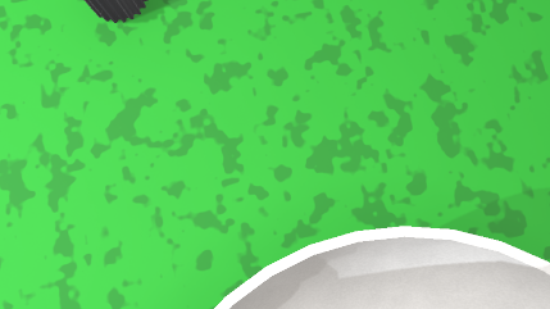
Out of the spot at pixel (451, 275) and the spot at pixel (96, 217), the one further from the camera is the spot at pixel (96, 217).
The spot at pixel (204, 118) sits 18 cm from the camera.
In this image, the depth of the spot at pixel (426, 59) is roughly 18 cm.
